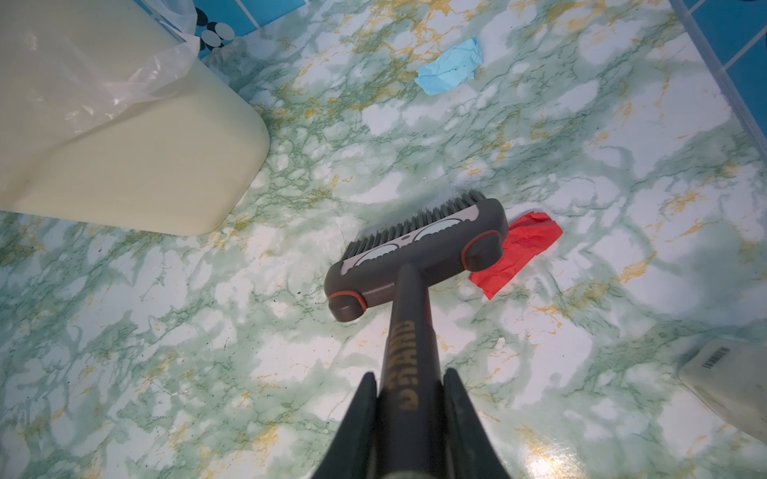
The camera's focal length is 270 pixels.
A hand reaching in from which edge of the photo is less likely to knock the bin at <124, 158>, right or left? right
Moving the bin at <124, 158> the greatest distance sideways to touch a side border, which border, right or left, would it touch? right
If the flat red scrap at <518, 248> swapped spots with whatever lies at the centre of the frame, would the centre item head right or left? right
